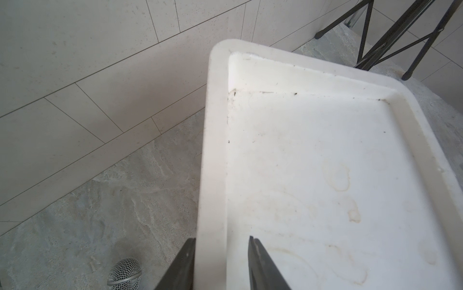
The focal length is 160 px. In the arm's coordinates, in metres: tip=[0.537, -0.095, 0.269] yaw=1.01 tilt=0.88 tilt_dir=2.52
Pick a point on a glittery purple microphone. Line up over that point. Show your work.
Glittery purple microphone: pixel (125, 273)
Going straight down, the gripper lands at: (225, 243)
Offset right in the picture ≈ -0.144 m
Offset up in the picture ≈ -0.054 m
Picture right, in the arm's axes = (cos(yaw), sin(yaw)) = (cos(1.01), sin(1.01)) = (0.532, 0.847)
Picture up, in the arm's axes = (-sin(yaw), cos(yaw)) = (-0.847, 0.532)
Move = offset right · picture right + offset up · picture up = -0.144 · (0.532, 0.847) + (-0.054) · (-0.847, 0.532) = (-0.031, -0.151) m
Goal = tip + move = (0.537, -0.095) + (-0.031, -0.151) = (0.506, -0.246) m
Distance to move = √((-0.031)² + (-0.151)²) = 0.154 m
Lined up to begin with (within 0.02 m)? 0.154 ≥ 0.02, so no
